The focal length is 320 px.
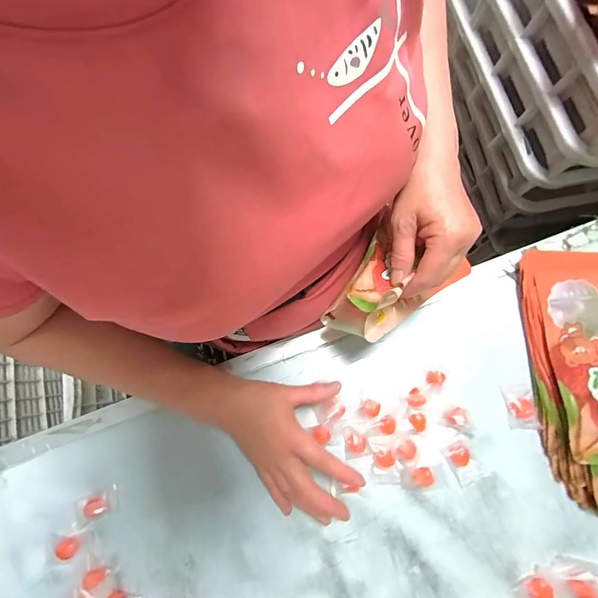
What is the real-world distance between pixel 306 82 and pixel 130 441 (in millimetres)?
424

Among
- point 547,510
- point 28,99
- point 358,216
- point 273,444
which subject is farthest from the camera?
point 547,510

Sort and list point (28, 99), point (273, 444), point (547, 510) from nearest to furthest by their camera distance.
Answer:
point (28, 99), point (273, 444), point (547, 510)

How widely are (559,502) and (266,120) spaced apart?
491mm

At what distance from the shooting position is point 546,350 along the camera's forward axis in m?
0.38

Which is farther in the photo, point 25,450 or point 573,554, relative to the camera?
point 25,450

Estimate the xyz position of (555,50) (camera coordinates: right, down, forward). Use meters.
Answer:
(0.349, -0.339, 0.432)

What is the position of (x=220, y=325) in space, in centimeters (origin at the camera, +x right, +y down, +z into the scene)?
(-6.0, 2.0, 24.3)

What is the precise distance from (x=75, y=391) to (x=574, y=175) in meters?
1.08

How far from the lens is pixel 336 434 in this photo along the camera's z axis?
375 mm

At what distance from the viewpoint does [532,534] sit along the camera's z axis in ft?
1.17

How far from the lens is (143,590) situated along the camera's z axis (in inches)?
13.87

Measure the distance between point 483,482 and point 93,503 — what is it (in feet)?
1.48

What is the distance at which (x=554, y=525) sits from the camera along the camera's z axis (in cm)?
35.6

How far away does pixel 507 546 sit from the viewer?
353 mm

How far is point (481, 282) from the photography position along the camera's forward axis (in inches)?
16.93

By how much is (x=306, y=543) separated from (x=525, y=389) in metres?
0.32

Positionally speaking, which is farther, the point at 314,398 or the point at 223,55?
the point at 314,398

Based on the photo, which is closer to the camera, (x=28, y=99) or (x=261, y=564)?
(x=28, y=99)

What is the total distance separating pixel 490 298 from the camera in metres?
0.42

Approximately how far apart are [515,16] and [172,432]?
0.76m

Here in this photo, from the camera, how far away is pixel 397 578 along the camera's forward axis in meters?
0.35

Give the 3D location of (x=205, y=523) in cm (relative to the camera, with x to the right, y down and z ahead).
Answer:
(-10.6, 25.5, 36.2)
